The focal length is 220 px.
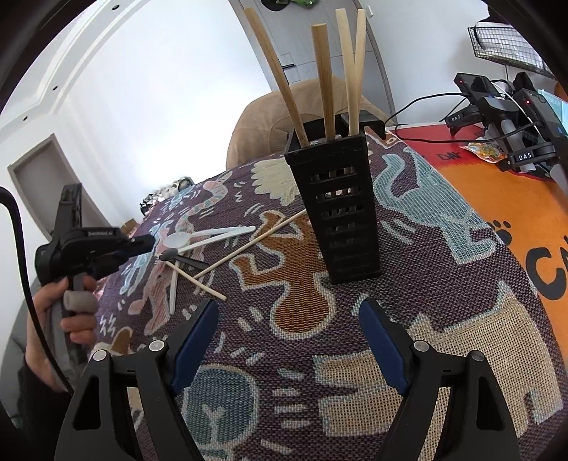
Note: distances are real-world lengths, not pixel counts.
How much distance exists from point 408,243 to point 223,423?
0.742 feet

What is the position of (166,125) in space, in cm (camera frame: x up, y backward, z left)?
(104.1, -150.0, 106.0)

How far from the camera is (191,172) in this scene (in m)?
1.838

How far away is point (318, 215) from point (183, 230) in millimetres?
324

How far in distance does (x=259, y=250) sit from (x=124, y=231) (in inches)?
112.29

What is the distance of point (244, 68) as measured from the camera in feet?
3.987

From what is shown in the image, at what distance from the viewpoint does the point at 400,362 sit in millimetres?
64

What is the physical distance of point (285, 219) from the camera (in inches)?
11.32

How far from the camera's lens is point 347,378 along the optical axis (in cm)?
12.5

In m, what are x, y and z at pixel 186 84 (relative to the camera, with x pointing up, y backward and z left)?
(1.279, -1.265, 0.804)

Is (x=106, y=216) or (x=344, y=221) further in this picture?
(x=106, y=216)

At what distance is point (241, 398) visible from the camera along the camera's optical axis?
0.448ft

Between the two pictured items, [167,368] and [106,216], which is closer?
[167,368]

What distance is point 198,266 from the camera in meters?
0.280

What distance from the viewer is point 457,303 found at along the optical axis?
0.126 meters

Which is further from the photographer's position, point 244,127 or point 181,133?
point 181,133

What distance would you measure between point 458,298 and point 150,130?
2.237 metres

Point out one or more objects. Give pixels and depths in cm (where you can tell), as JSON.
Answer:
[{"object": "black slotted holder", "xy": [340, 212], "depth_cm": 14.0}, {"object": "spoons", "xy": [177, 240], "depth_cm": 32.6}, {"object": "orange mat", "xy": [497, 198]}, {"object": "brown chair", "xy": [256, 131], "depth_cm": 66.6}]
